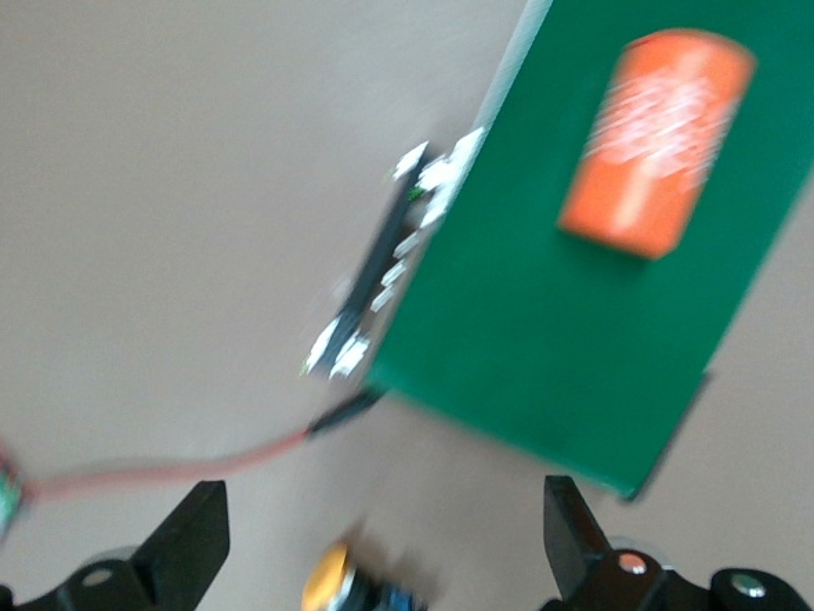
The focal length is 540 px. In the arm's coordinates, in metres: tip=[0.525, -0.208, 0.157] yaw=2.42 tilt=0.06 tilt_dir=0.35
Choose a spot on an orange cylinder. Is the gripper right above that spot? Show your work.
Orange cylinder: at (682, 80)
Spot straight below the gripper: (408, 386)
Error right in the image: about 0.118 m
Error up in the image: about 0.136 m
Image right, in the arm's axes = (cos(yaw), sin(yaw)) = (cos(2.42), sin(2.42)) = (-0.751, 0.661)
Image up, in the arm's axes = (-sin(yaw), cos(yaw)) = (-0.661, -0.751)
Move = error right * image right + error up * image up = 0.118 * (-0.751, 0.661) + 0.136 * (-0.661, -0.751) = (-0.179, -0.024) m
New position = tip + move = (0.525, -0.208) + (-0.179, -0.024) = (0.346, -0.232) m
Distance to move = sqrt((-0.179)^2 + (-0.024)^2) = 0.181 m
Lined up (within 0.02 m)? 0.181 >= 0.02, so no
